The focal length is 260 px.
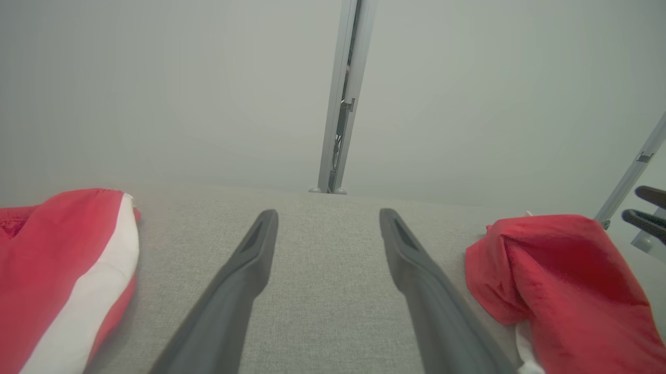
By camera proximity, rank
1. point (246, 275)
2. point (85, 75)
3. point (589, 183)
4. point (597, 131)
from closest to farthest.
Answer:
point (246, 275), point (85, 75), point (597, 131), point (589, 183)

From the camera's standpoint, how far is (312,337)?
0.21 metres

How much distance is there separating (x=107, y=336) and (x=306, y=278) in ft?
0.52

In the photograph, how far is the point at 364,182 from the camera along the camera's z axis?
2.554 ft

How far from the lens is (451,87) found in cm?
66.1

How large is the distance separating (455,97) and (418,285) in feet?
2.41

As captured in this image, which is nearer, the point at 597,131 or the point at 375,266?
the point at 375,266

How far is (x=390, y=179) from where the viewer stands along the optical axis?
0.78 m

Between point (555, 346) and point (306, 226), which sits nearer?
point (555, 346)

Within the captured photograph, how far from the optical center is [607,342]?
17.1cm

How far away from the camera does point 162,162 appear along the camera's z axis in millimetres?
675

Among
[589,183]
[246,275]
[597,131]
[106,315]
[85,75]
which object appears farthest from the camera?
[589,183]

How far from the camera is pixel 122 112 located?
0.60 m

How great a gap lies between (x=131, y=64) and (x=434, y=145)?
2.562ft

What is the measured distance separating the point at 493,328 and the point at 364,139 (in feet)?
1.84

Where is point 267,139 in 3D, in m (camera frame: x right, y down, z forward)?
(-0.171, -0.155, 0.675)

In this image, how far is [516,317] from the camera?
224 mm

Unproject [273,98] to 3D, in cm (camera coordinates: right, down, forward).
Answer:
(-14.4, -24.4, 62.7)

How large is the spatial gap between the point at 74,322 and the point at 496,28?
87.7cm

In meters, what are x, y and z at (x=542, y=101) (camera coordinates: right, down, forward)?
(0.587, -0.271, 0.692)

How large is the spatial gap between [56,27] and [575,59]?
124.5 centimetres

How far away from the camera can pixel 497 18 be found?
1.939 ft

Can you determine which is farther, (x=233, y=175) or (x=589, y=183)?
(x=589, y=183)
